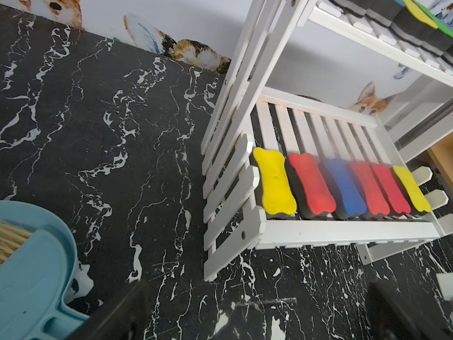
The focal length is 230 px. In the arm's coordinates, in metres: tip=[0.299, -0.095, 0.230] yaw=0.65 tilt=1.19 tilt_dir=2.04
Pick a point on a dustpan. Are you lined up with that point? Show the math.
Dustpan: pixel (8, 283)
Spot straight below the gripper: (174, 335)
Error right in the image: about -0.156 m
Error up in the image: about 0.031 m
Image right, in the arm's axes = (cos(yaw), sin(yaw)) = (cos(0.65), sin(0.65)) = (0.796, 0.605)
Image up, in the arm's axes = (-sin(yaw), cos(yaw)) = (-0.605, 0.796)
Move = error right * image right + error up * image up = -0.156 * (0.796, 0.605) + 0.031 * (-0.605, 0.796) = (-0.143, -0.070) m
Target = tip + move = (0.299, -0.095) + (-0.143, -0.070) = (0.156, -0.165) m
Distance to move = sqrt((-0.143)^2 + (-0.070)^2) = 0.159 m
Lined up (within 0.02 m)? 0.159 >= 0.02, so no
